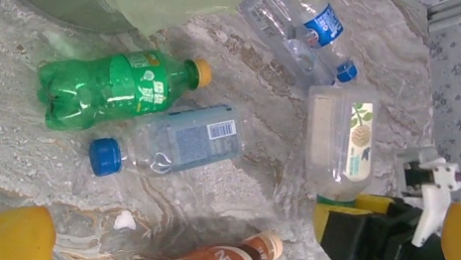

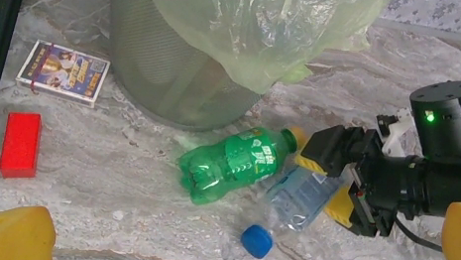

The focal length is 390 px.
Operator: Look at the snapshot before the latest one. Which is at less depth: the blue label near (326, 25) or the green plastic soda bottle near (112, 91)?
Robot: Of the green plastic soda bottle near (112, 91) and the blue label near (326, 25), the one nearer the lens is the green plastic soda bottle.
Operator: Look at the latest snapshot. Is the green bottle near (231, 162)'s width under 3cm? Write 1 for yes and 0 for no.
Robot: 0
